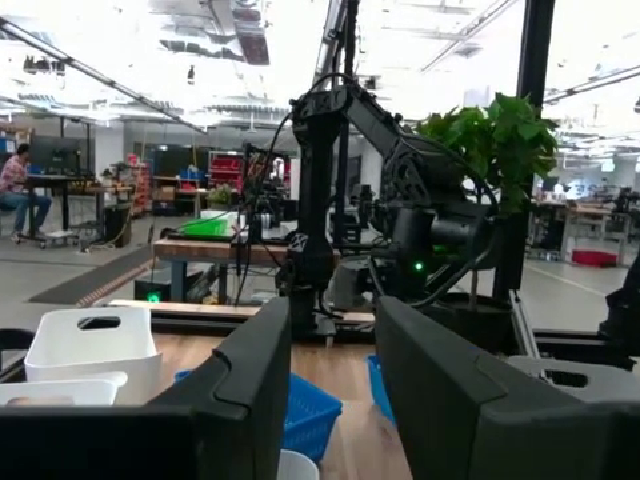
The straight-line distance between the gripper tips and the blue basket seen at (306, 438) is 33.0 cm.
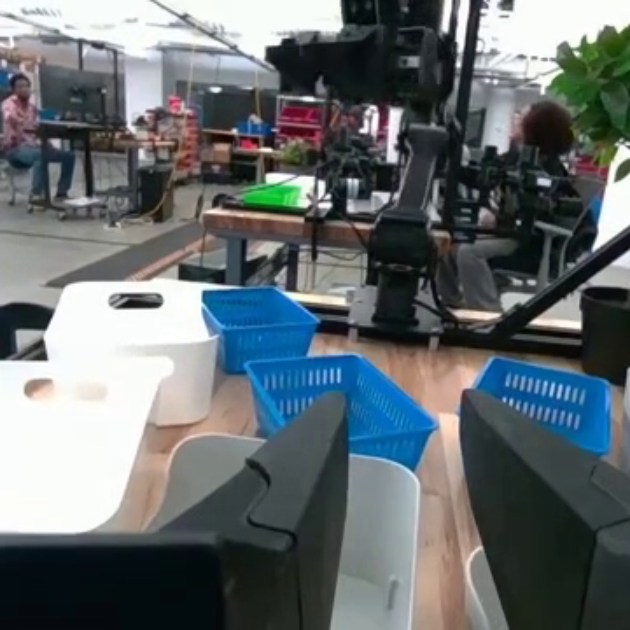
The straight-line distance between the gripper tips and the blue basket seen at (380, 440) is 30.0 cm.
